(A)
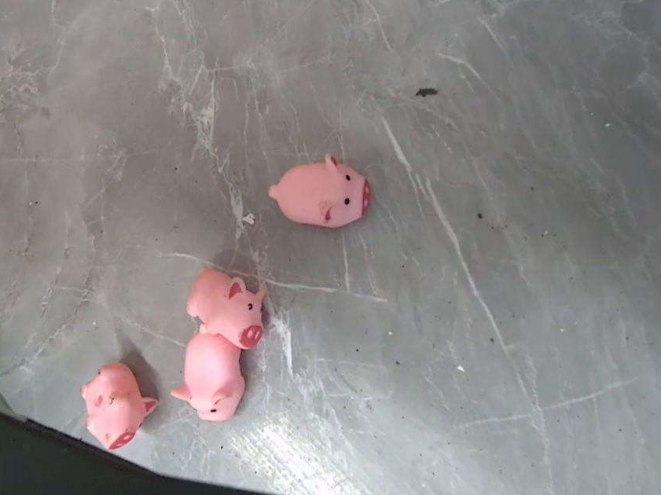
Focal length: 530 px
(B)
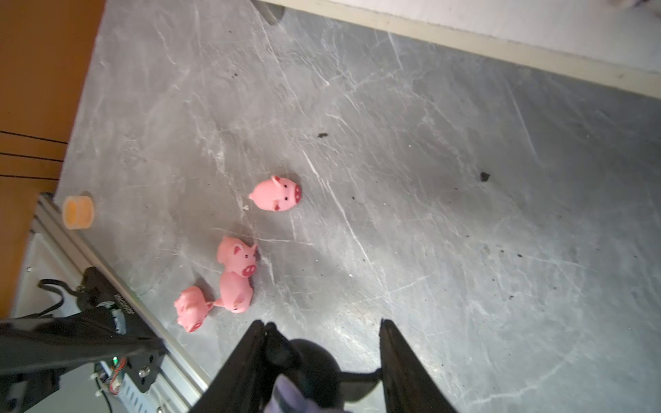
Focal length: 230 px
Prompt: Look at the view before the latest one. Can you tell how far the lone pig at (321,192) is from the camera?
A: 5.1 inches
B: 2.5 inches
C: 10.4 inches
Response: C

